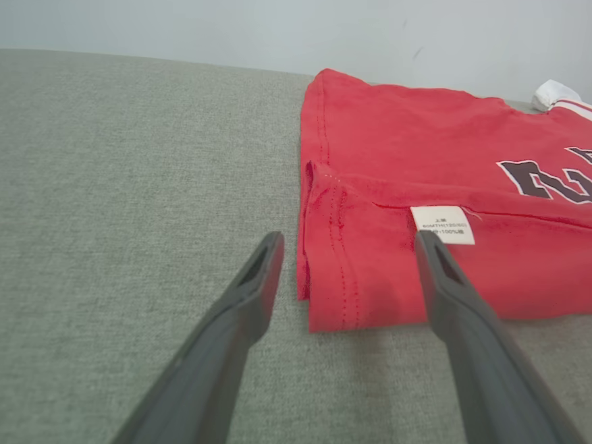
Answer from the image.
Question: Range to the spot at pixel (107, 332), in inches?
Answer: 5.1 in.

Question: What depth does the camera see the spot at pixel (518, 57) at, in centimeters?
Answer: 48.8 cm.

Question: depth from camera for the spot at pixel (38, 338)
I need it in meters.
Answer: 0.126 m.

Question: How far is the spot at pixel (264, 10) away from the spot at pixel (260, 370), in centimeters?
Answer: 47.5 cm.

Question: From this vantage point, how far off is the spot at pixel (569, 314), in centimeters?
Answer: 14.7 cm.

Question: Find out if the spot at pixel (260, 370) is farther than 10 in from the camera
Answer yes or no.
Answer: No.

